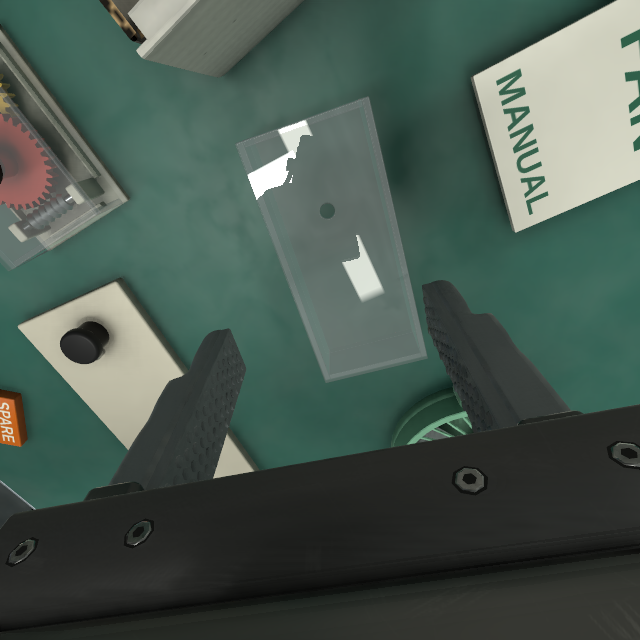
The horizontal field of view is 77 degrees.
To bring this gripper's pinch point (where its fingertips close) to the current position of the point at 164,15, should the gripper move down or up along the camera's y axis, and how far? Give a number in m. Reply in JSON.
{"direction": "up", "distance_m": 0.080}

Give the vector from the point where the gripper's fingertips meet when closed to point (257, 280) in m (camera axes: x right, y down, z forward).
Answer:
(-0.040, -0.026, 0.080)

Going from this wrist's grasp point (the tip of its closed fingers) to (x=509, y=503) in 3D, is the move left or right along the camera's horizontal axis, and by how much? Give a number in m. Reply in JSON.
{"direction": "right", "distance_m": 0.021}

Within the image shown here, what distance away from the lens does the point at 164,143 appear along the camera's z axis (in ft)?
0.653

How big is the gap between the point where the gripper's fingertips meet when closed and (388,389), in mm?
130

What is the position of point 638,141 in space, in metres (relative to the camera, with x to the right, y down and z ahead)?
(0.143, -0.080, 0.180)

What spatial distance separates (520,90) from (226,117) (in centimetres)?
13.3

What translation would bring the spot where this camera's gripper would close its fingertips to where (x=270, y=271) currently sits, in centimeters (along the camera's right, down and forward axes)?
(-3.2, -3.1, 7.7)

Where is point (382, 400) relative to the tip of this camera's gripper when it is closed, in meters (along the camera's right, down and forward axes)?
(0.039, 0.052, 0.120)

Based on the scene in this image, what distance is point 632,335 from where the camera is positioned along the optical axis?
9.63 inches

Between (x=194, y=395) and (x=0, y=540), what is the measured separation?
5.4cm

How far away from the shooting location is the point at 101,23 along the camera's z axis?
176 mm

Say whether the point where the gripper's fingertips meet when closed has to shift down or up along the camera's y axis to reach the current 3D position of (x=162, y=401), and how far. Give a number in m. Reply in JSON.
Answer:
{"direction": "down", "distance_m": 0.021}

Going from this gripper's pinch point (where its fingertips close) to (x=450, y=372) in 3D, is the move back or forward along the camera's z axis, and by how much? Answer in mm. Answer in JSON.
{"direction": "back", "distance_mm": 34}

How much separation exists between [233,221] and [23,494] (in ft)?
0.976

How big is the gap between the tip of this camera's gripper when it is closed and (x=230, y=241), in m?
0.099

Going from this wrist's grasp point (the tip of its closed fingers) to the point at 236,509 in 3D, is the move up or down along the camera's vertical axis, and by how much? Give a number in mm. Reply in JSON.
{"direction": "down", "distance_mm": 26}

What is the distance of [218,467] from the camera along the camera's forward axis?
295mm

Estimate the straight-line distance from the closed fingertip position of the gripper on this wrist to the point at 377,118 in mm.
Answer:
110

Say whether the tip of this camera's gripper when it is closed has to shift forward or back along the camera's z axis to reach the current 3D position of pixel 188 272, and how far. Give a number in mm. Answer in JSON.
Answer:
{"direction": "forward", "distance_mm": 79}
